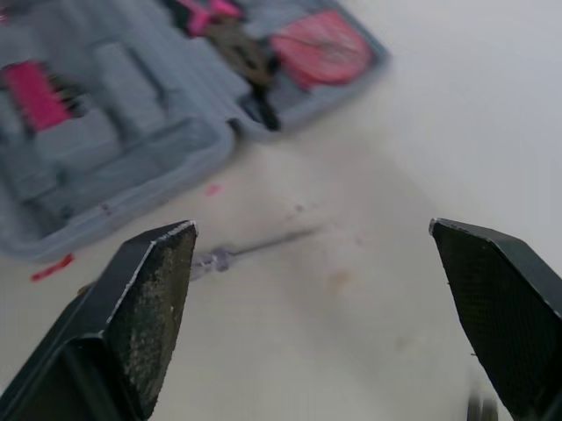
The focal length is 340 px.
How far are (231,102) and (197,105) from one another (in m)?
0.02

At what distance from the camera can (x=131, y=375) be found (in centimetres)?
6.0

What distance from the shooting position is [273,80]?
21.7 cm

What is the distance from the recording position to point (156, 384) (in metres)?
0.07

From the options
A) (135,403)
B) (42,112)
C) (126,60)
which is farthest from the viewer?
(126,60)

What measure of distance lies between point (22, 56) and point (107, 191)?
9.3cm

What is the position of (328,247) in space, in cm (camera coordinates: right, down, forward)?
(2.7, 2.0, 19.0)

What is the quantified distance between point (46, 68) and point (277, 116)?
0.13 meters

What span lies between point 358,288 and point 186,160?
113 mm

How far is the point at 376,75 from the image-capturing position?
0.731 ft

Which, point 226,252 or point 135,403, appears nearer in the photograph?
point 135,403

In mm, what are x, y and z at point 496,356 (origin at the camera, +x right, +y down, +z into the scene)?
(46, 31, 71)

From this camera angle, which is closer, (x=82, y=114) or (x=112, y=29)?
(x=82, y=114)

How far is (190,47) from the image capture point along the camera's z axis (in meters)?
0.21

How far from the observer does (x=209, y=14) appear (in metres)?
0.22

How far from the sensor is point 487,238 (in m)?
0.07

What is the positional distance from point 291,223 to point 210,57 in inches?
4.44

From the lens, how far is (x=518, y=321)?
64 mm

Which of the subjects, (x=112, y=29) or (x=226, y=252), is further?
(x=112, y=29)

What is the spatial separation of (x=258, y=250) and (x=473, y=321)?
11.8 cm

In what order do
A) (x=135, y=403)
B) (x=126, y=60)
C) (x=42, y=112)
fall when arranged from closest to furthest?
(x=135, y=403), (x=42, y=112), (x=126, y=60)

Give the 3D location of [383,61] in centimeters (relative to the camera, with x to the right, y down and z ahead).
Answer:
(6.9, -10.0, 22.6)

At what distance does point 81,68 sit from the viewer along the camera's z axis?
206 millimetres
